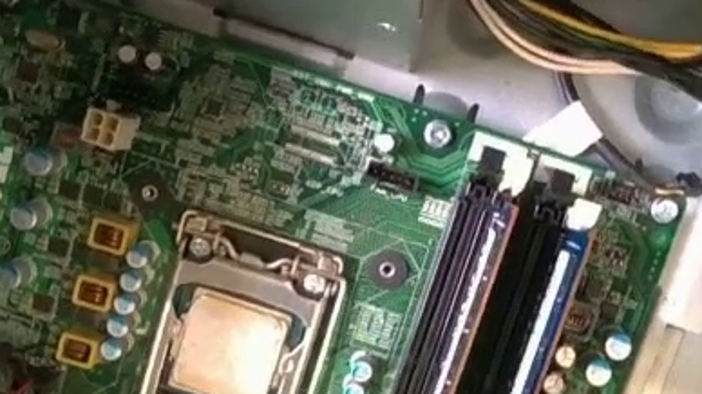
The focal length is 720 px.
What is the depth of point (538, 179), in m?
0.212
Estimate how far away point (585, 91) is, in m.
0.221
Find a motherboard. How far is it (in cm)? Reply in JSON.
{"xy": [199, 262], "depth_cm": 21.4}
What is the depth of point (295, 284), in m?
0.216
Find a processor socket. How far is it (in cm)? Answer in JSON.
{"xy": [256, 297], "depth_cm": 21.4}
